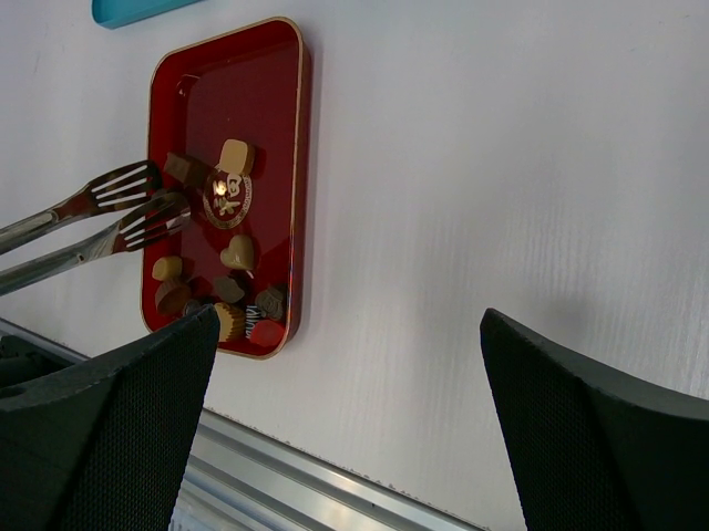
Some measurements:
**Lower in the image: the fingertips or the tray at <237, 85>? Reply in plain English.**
The fingertips are lower in the image.

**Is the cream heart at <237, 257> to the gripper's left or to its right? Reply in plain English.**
Compared with the jaws, the cream heart at <237, 257> is off to the left.

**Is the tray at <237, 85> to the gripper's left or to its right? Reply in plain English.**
Compared with the jaws, the tray at <237, 85> is off to the left.

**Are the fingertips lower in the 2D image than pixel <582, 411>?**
No.

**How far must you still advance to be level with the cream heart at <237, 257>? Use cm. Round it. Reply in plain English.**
In the pointing direction, the distance still to close between the jaws and the cream heart at <237, 257> is 13 cm.

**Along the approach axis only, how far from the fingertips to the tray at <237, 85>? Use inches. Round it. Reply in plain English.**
Along where the gripper points, the separation between its tips and the tray at <237, 85> is 10 in.

